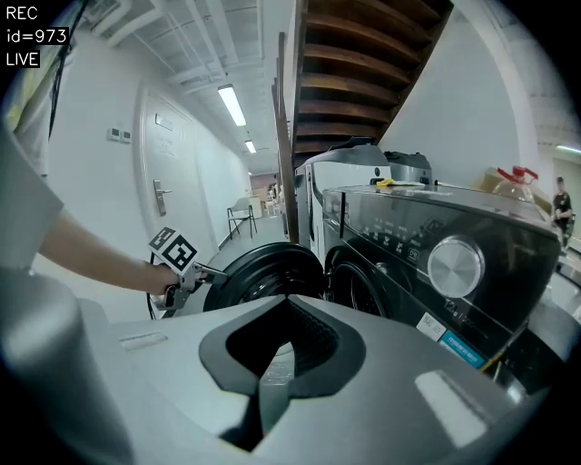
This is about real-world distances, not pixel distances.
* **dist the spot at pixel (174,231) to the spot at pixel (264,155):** 4.30 metres
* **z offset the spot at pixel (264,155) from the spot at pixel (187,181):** 2.35 metres
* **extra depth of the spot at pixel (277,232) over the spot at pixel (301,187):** 1.63 metres
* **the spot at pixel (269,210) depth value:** 4.01 metres
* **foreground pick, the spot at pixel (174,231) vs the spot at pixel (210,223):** the spot at pixel (174,231)
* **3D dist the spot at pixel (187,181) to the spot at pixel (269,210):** 2.63 metres
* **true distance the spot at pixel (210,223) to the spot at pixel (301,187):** 1.69 metres
